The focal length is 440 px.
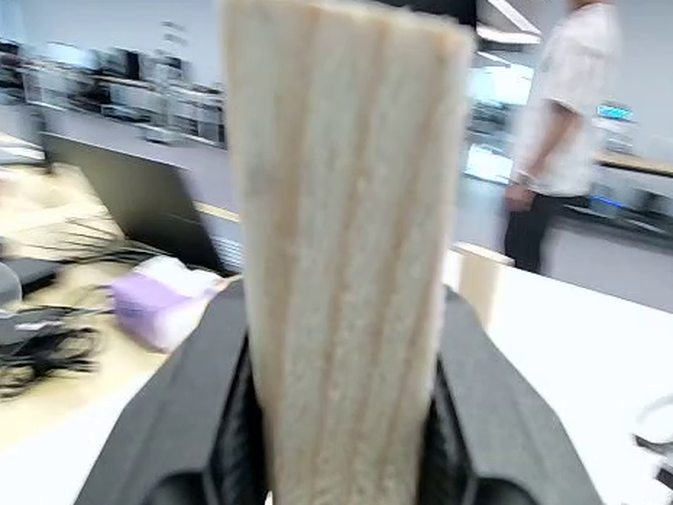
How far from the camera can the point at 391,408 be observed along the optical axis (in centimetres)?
5.9

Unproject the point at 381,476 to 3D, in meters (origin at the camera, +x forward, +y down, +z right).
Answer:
(0.063, 0.033, 0.007)

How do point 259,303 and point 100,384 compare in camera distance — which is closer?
point 259,303

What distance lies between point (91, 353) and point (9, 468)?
190 mm

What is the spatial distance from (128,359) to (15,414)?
0.134 meters

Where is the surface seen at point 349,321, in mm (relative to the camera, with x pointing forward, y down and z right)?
(56, 9, 2)

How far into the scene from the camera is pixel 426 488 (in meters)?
0.060

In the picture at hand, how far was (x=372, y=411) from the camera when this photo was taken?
59mm

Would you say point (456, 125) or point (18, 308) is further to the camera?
point (18, 308)

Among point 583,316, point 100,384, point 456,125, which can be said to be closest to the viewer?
point 456,125

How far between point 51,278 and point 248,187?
0.835 metres

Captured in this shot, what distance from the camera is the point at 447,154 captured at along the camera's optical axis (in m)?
0.050

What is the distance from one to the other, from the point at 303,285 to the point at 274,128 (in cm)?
1.9

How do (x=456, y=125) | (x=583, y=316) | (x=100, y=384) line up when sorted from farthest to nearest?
(x=583, y=316) → (x=100, y=384) → (x=456, y=125)

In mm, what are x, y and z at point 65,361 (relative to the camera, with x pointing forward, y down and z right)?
(548, 136, -338)

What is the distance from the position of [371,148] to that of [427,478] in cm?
4.6

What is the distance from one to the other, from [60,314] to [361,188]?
722 millimetres

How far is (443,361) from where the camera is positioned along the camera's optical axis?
62 mm

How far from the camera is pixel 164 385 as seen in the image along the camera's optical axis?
0.060 metres

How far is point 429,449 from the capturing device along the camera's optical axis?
5.9cm

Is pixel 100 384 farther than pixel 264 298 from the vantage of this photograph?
Yes

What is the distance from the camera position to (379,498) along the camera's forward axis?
65 millimetres

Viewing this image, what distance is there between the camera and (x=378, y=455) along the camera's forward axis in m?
0.062
